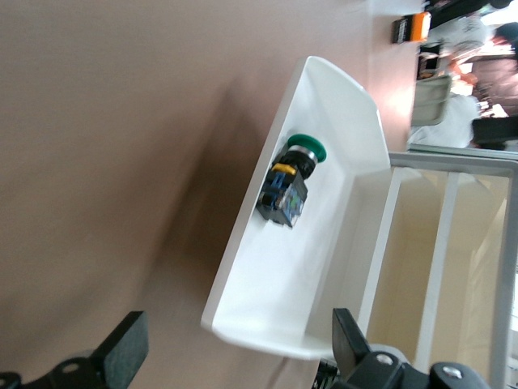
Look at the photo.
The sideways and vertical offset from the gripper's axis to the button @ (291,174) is 3.7 cm to the right and 7.3 cm up.
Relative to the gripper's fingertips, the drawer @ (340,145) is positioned 11.3 cm to the right, 10.9 cm up and 25.6 cm forward.
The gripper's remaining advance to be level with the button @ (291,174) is 12.4 cm.
